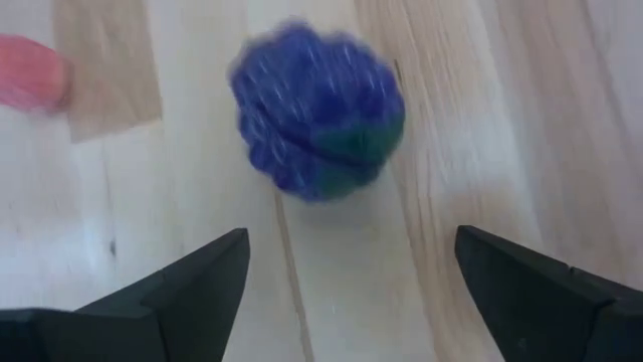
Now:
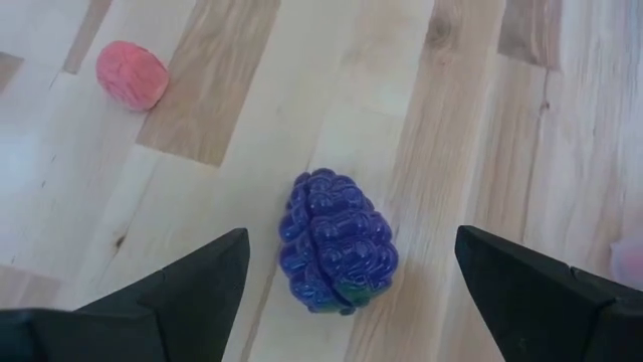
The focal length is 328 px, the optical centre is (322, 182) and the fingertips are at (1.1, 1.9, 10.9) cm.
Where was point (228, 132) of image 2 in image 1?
[151, 75]
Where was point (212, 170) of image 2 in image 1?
[157, 125]
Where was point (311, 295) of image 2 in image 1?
[307, 180]
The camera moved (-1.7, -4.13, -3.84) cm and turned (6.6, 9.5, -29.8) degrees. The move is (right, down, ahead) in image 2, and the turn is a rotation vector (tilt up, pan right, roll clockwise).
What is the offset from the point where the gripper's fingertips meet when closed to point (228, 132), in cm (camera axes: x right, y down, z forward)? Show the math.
Match in image 1: (151, 75)
Lens distortion: small
With the camera's turn undone = (151, 75) rotated by (-6.6, -9.5, 29.8) degrees = (160, 20)
Parallax in y = 20 - 132 = -112 px
Pixels from centre = 20 - 182 = -162 px
Depth = (focal length · move down - pixels from centre · move ahead) / parallax = (328 · (-4.13) - (-162) · (-3.84)) / (-112) = (-1354.64 - 622.08) / (-112) = -1976.72 / (-112) = 17.6 cm
Right of the camera = (x - centre x) · depth / focal length = (228 - 322) · 17.6 / 328 = -5.0 cm
Down from the camera = (y - centre y) · depth / focal length = (132 - 182) · 17.6 / 328 = -2.7 cm
From the fingertips = (right, down, depth) - fingertips = (-5.0, -2.7, 17.6) - (1.1, 1.9, 10.9) = (-6.1, -4.6, 6.7) cm
Between the fingers? no
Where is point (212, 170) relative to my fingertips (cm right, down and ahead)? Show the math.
Match in image 1: (157, 125)
Lens distortion: small
With the camera's turn undone = (157, 125) rotated by (-6.6, -9.5, 29.8) degrees = (137, 65)
Parallax in y = 65 - 170 = -105 px
Pixels from centre = 65 - 182 = -117 px
Depth = (focal length · move down - pixels from centre · move ahead) / parallax = (328 · (-4.13) - (-117) · (-3.84)) / (-105) = (-1354.64 - 449.28) / (-105) = -1803.92 / (-105) = 17.2 cm
Right of the camera = (x - centre x) · depth / focal length = (212 - 322) · 17.2 / 328 = -5.8 cm
Down from the camera = (y - centre y) · depth / focal length = (170 - 182) · 17.2 / 328 = -0.6 cm
From the fingertips = (right, down, depth) - fingertips = (-5.8, -0.6, 17.2) - (1.1, 1.9, 10.9) = (-6.9, -2.5, 6.3) cm
Between the fingers? no
